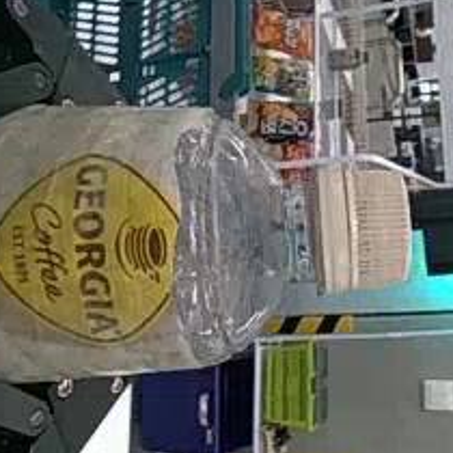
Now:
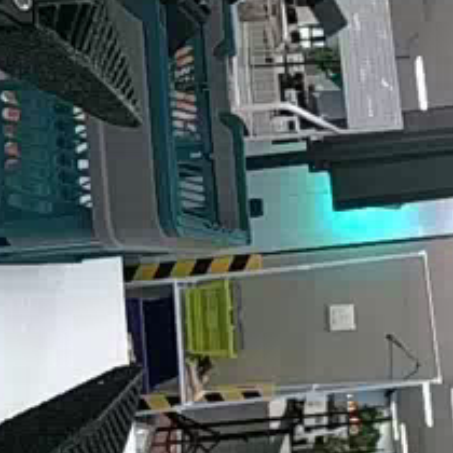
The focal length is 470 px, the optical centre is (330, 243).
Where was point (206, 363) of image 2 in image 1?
[283, 434]
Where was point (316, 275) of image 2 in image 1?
[411, 343]
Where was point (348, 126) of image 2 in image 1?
[445, 179]
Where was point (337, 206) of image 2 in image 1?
[432, 270]
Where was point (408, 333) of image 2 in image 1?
out of view
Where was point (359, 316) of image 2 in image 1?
out of view
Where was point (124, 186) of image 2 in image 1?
out of view
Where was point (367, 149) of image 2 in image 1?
out of view
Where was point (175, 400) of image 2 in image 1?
out of view
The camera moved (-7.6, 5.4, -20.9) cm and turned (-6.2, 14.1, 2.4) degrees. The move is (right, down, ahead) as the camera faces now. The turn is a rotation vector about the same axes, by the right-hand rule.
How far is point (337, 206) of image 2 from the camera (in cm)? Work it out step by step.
Same point in image 1: (432, 270)
Lens distortion: small
Corrected for the turn = (432, 270) rotated by (6.2, -14.1, -2.4) degrees = (315, 217)
Disparity in x = 315 − 337 = -22 px
Pixels from centre = 315 − 330 = -15 px
Depth = (focal length × move right − pixels from centre × move ahead) / disparity = (470 × (-7.6) − (-15) × (-20.9)) / (-22) = (-3572 − 313.5) / (-22) = -3885.5 / (-22) = 176.6 cm
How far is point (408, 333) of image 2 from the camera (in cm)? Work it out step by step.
Same point in image 1: out of view, so can't triangulate
Depth by eye ≈ 233.0 cm
